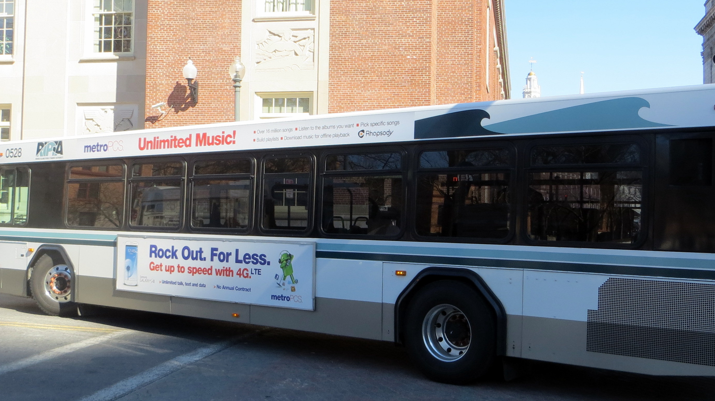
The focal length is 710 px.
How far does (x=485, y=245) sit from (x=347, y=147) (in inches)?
78.4

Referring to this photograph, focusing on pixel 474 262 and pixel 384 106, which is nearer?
pixel 474 262

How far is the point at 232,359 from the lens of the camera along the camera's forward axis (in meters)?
8.26

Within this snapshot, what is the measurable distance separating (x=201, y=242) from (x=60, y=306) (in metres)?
3.46

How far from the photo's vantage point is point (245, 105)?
2008 cm

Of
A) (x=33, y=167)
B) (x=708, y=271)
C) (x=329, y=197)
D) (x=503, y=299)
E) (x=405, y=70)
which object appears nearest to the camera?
(x=708, y=271)

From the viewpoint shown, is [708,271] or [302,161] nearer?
[708,271]

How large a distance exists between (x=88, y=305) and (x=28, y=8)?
50.2 ft

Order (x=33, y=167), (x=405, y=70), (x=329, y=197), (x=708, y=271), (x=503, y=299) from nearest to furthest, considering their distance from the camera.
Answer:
(x=708, y=271)
(x=503, y=299)
(x=329, y=197)
(x=33, y=167)
(x=405, y=70)

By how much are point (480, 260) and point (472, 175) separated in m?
0.85

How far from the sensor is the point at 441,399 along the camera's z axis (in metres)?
6.48

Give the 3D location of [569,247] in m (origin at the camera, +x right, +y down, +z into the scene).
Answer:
(1.93, 0.43, 6.43)

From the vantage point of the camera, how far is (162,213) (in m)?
9.62

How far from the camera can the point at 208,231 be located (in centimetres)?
913

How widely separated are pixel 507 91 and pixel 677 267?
158 feet

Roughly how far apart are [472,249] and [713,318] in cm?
224

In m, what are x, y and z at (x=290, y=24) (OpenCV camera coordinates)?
(-1.86, -4.88, 19.85)

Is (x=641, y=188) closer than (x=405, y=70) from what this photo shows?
Yes

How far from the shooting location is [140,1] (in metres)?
22.4

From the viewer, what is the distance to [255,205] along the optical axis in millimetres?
8688

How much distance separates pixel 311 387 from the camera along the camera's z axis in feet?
22.7

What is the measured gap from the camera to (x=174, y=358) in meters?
8.28

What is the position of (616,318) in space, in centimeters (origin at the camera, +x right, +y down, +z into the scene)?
(227, 103, 615)
